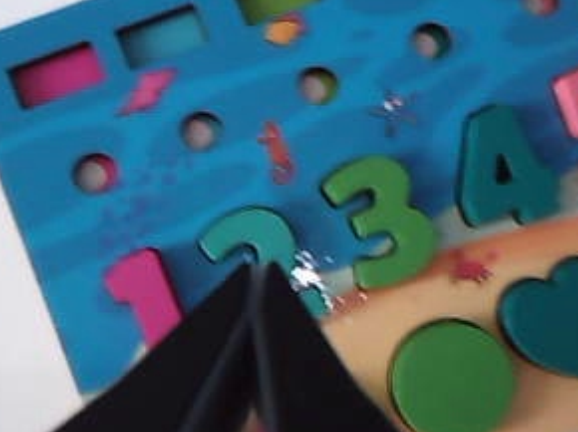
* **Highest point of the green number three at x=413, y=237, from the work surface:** 3.1 cm.
